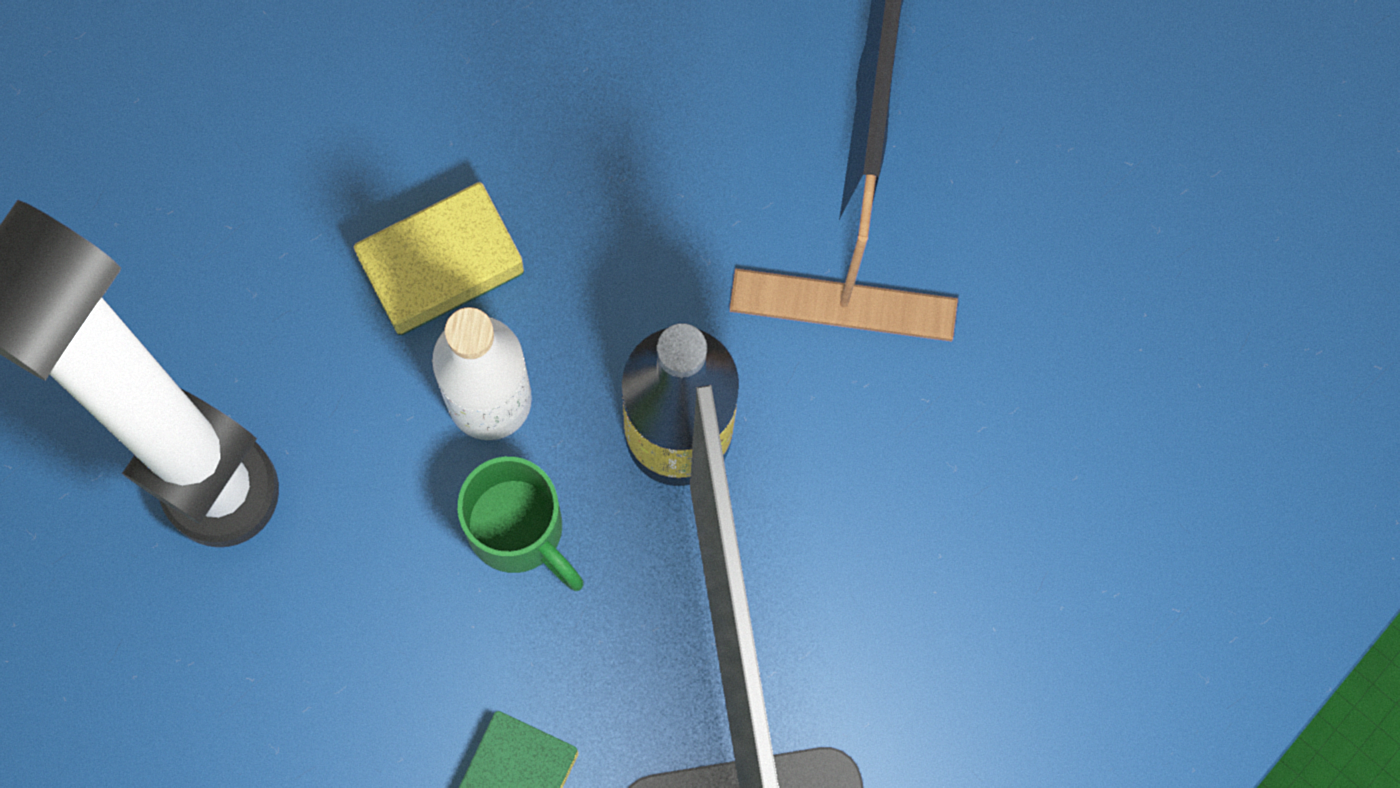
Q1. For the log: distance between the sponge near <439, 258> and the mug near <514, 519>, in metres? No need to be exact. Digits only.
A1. 0.2

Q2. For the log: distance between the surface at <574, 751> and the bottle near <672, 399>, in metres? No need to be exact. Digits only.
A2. 0.3

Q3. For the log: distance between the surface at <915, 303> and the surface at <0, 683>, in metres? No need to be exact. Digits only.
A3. 0.7

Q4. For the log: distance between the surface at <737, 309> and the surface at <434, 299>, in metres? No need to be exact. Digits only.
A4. 0.2

